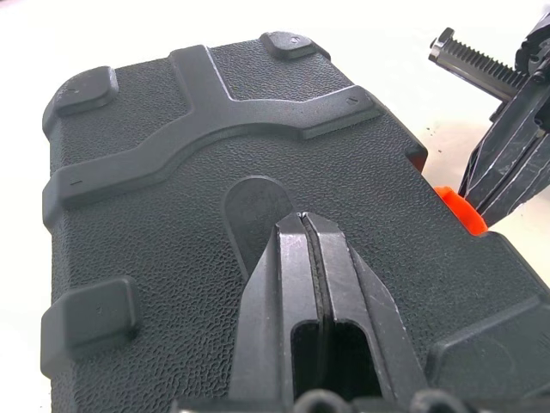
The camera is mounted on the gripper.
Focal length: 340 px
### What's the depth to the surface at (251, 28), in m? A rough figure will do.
0.27

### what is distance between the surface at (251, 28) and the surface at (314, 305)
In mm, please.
269

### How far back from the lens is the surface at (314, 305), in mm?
61

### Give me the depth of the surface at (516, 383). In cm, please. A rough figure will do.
9

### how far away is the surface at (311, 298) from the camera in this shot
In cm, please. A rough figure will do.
6

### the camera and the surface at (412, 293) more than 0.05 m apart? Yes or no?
Yes.

